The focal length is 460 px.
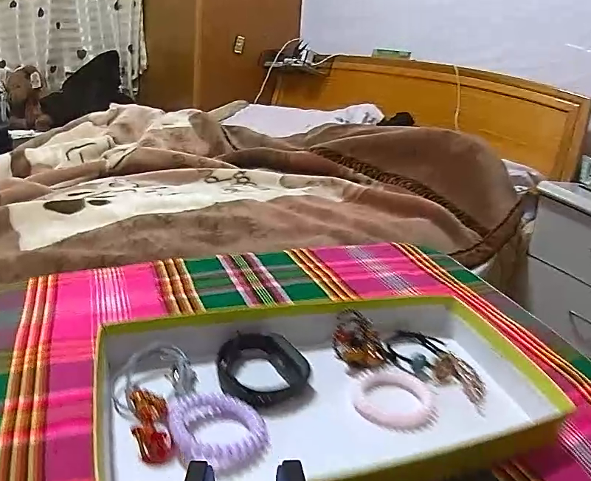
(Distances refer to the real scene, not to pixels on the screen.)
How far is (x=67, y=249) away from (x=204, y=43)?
163.1 cm

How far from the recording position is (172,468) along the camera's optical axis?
204 millimetres

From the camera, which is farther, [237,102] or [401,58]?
[237,102]

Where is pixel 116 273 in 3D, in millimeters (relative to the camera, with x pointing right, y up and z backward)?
(-174, -28, -420)

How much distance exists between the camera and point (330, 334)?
329 mm

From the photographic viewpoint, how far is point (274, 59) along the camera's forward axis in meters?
2.057

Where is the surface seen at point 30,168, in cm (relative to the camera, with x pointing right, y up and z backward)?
(-69.1, 23.0, -106.4)

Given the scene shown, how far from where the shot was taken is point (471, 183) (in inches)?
37.11

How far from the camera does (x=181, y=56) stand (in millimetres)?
2065

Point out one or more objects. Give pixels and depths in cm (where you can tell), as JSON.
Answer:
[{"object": "shallow tray", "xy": [513, 431], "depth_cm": 21.5}, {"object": "pink coil band", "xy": [393, 403]}, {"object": "clear band", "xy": [156, 366]}, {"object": "bed", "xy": [108, 195], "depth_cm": 84.7}, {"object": "lilac coil band", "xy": [220, 424]}, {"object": "amber clip", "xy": [153, 431], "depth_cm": 21.3}]

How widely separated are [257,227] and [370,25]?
1.461 meters

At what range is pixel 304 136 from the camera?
135.8 cm

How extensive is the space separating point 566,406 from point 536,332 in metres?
0.168

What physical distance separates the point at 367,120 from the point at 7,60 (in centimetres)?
194.3

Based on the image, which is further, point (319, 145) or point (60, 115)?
point (60, 115)

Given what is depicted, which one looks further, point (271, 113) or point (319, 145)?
point (271, 113)

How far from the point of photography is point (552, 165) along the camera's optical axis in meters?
1.185

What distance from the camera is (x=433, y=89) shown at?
152.5 cm
